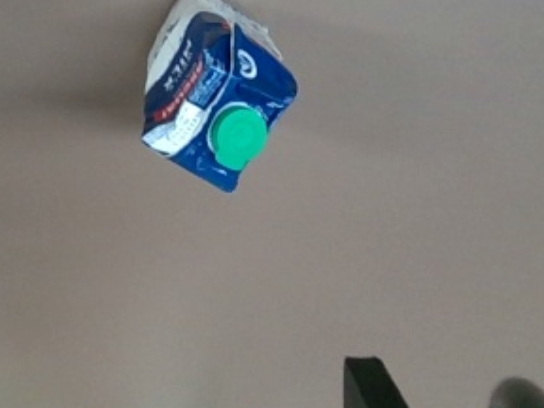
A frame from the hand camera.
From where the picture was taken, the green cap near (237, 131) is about 40.6 centimeters away.
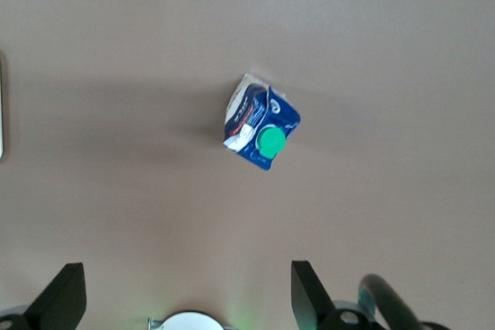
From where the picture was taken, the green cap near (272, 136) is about 39.0 centimeters away.
